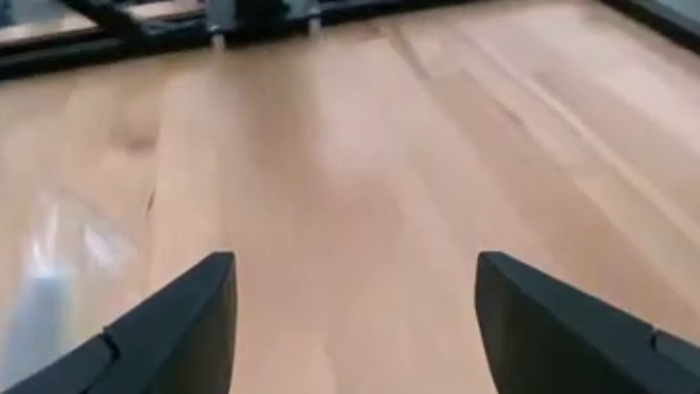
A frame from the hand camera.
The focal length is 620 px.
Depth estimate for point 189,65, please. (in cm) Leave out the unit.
63.2

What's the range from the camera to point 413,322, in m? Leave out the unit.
0.334

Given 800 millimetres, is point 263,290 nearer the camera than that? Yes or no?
Yes.

